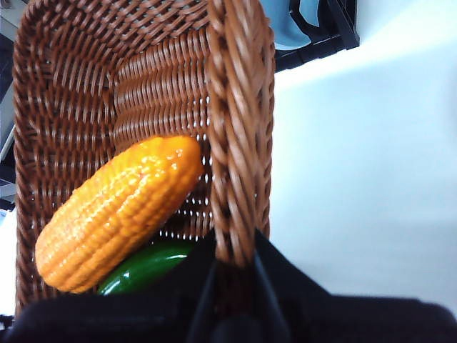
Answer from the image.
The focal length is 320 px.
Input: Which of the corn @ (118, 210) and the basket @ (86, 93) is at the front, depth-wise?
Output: corn
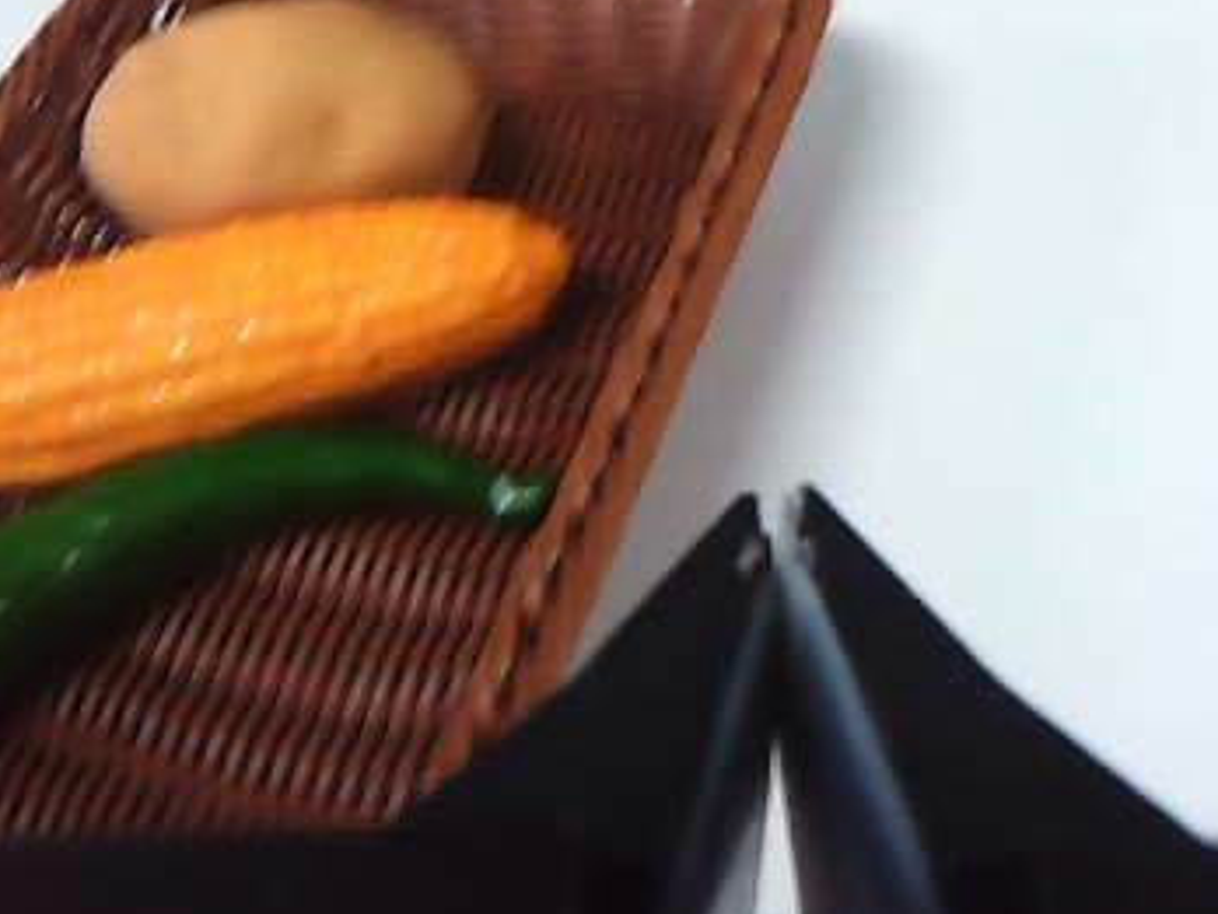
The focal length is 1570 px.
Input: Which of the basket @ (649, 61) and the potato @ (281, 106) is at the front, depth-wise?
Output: potato
